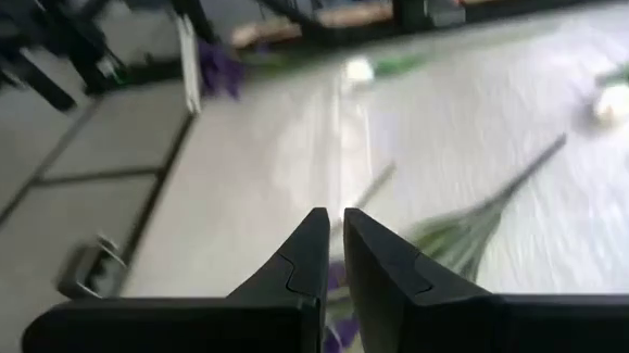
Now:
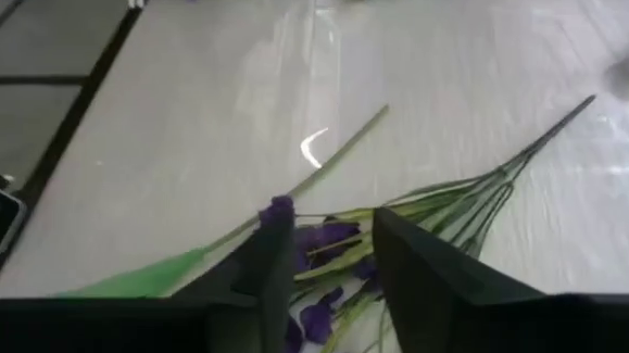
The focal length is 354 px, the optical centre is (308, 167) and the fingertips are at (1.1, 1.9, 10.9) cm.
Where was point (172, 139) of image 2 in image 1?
[229, 207]
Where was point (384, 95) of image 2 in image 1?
[391, 155]
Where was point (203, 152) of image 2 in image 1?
[255, 214]
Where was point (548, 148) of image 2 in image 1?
[529, 183]
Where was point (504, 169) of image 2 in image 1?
[493, 204]
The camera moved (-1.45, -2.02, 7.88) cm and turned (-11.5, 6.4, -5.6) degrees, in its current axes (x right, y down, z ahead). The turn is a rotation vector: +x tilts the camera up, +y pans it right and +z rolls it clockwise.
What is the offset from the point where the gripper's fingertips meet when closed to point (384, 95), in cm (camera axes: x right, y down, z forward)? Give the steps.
Same point in image 1: (391, 155)
Lens distortion: small
With the camera's turn undone = (391, 155) rotated by (11.5, -6.4, 5.6) degrees = (356, 90)
Disparity in x = 356 - 384 = -28 px
Pixels from centre = 356 - 308 = 48 px
Depth = (focal length * move right - pixels from centre * move ahead) / disparity = (354 * (-1.45) - 48 * 7.88) / (-28) = (-513.3 - 378.24) / (-28) = -891.54 / (-28) = 31.8 cm
Right of the camera = (x - centre x) * depth / focal length = (384 - 308) * 31.8 / 354 = 6.8 cm
Down from the camera = (y - centre y) * depth / focal length = (95 - 167) * 31.8 / 354 = -6.5 cm
Offset = (right, down, depth) - fingertips = (6.8, -6.5, 31.8) - (1.1, 1.9, 10.9) = (5.7, -8.4, 20.9) cm
Between the fingers? no
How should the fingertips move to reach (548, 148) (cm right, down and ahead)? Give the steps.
Same point in image 1: (529, 183)
Lens distortion: small
With the camera's turn undone = (529, 183) rotated by (11.5, -6.4, 5.6) degrees = (479, 131)
Disparity in x = 479 - 548 = -69 px
Pixels from centre = 479 - 308 = 171 px
Depth = (focal length * move right - pixels from centre * move ahead) / disparity = (354 * (-1.45) - 171 * 7.88) / (-69) = (-513.3 - 1347.48) / (-69) = -1860.78 / (-69) = 27.0 cm
Right of the camera: about 18.5 cm
Down from the camera: about -1.4 cm
Offset = (right, down, depth) - fingertips = (18.5, -1.4, 27.0) - (1.1, 1.9, 10.9) = (17.4, -3.3, 16.1) cm
Between the fingers? no
